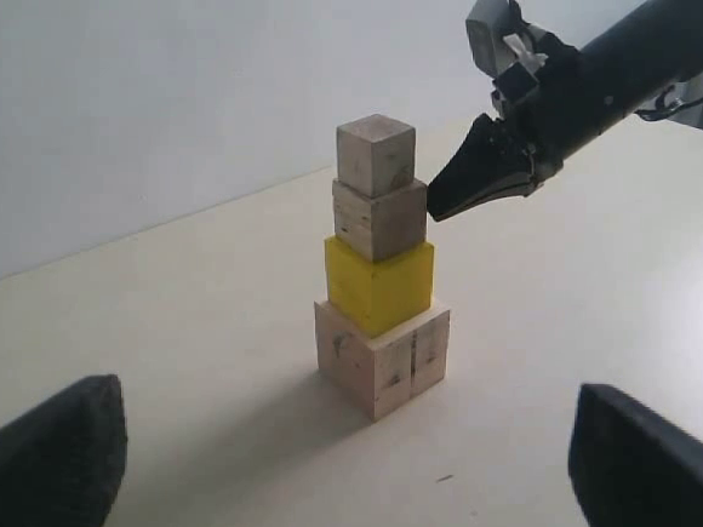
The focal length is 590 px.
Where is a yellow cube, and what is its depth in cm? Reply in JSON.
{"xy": [379, 296], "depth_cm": 42.8}
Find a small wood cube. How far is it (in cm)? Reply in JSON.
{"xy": [377, 145], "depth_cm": 38.3}
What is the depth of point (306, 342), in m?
0.559
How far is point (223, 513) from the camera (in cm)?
41.9
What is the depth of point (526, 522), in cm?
40.5
